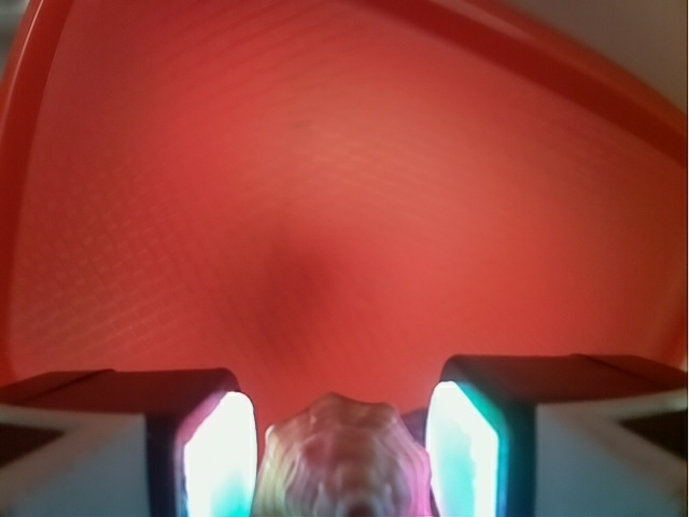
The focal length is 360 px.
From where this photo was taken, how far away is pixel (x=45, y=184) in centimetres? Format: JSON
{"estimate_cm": 18.3}
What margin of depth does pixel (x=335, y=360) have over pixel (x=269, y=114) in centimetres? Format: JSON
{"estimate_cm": 3.2}
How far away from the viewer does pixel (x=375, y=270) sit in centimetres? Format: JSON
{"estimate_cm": 20.7}
